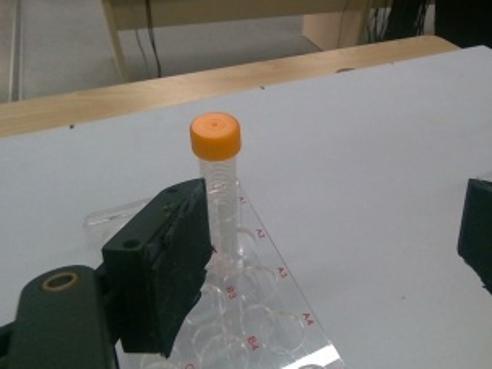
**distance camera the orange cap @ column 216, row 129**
Roughly 14.4 cm.

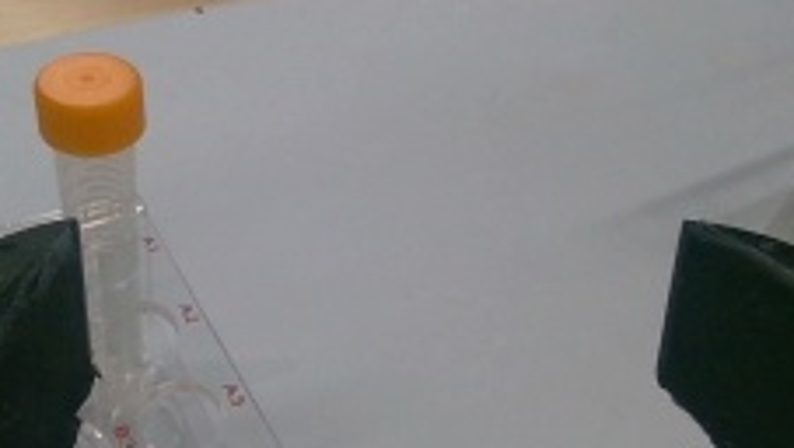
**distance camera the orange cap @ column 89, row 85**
Roughly 14.5 cm.

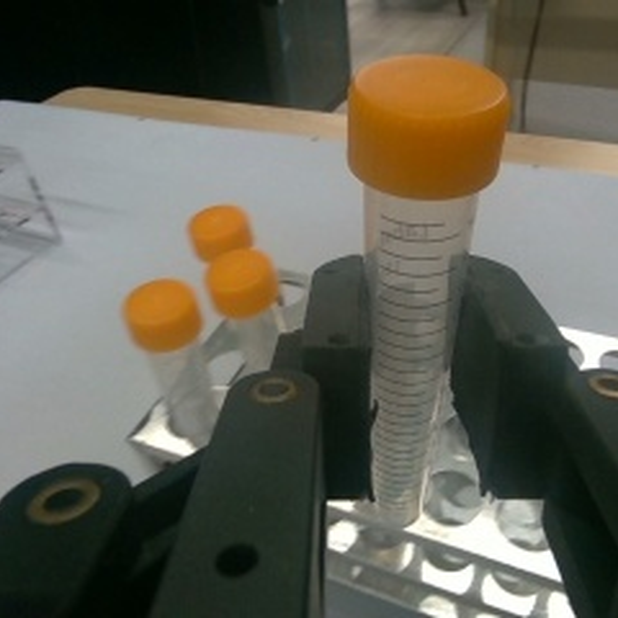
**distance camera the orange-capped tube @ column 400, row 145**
Roughly 6.5 cm.

